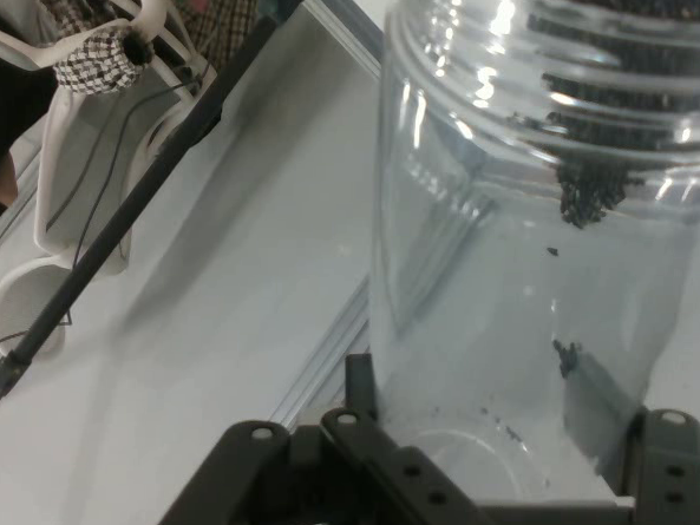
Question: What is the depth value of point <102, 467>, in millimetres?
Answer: 1462 millimetres

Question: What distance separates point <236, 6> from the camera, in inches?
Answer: 81 inches

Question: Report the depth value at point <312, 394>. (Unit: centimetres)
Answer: 105 centimetres

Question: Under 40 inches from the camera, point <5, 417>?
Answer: no

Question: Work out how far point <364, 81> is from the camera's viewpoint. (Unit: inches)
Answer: 66 inches

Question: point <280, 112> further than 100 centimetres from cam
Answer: yes

